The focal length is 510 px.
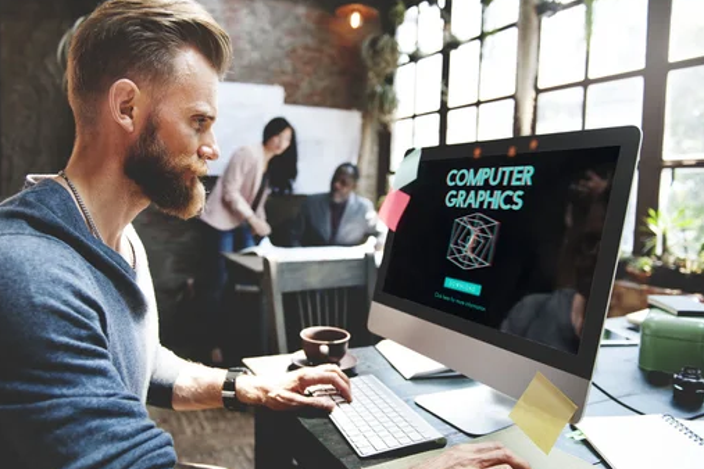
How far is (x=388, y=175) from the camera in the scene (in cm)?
524

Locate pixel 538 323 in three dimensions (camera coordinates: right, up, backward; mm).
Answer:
(320, -155, -892)

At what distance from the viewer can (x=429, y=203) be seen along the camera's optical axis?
1.19 m

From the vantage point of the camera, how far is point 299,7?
4.93 meters

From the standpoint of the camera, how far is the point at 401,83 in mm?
4978

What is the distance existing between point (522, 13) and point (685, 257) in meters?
1.88

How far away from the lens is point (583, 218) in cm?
87

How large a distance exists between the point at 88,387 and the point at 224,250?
3869 millimetres

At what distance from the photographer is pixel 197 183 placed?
1073 millimetres

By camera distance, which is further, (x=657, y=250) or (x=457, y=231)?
(x=657, y=250)

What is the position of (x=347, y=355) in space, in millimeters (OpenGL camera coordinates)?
(-11, -300, -1258)

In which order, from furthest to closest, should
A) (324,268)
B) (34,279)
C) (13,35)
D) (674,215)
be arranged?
(13,35)
(674,215)
(324,268)
(34,279)

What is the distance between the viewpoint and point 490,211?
40.4 inches

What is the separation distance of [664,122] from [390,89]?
8.91 feet

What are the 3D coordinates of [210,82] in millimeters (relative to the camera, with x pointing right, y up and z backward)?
(-281, 300, -1011)

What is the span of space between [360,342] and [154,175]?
1.19 metres

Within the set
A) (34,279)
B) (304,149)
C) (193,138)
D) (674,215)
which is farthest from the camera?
(304,149)

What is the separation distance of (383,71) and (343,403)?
4.44 meters

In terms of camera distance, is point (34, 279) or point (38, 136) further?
point (38, 136)

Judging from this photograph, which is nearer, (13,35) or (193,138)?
(193,138)

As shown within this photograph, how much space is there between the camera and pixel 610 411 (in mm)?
1019

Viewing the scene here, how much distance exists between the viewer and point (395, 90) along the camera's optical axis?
197 inches

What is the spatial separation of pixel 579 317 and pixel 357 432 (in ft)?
1.37
